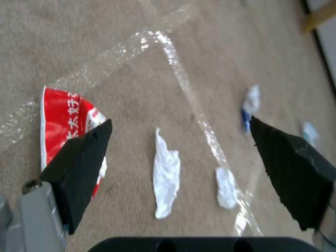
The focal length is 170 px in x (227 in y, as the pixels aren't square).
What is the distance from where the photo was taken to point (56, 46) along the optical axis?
1.052 feet

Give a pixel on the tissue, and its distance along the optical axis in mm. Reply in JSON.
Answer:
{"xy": [166, 178], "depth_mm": 403}

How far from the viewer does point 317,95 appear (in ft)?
4.950

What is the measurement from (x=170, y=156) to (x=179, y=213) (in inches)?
4.32

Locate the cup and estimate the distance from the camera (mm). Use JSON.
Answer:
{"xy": [65, 119], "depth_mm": 299}

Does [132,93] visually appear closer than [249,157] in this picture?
Yes

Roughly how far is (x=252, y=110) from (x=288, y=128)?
17.94 inches

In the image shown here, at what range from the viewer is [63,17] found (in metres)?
0.336

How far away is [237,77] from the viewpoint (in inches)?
28.35

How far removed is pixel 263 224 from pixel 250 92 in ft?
1.292

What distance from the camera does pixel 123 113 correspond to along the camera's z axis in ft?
1.245

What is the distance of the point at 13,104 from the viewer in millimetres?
268

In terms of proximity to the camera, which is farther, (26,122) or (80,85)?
(80,85)

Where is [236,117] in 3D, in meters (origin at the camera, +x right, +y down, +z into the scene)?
(0.261, -0.021, 0.654)

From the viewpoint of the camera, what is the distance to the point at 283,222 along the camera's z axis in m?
0.745

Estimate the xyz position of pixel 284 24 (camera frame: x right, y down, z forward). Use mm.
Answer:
(882, -574, 1284)

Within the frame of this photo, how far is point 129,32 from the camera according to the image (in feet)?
1.397

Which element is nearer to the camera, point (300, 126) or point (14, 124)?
point (14, 124)

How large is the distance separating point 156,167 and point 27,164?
0.237m
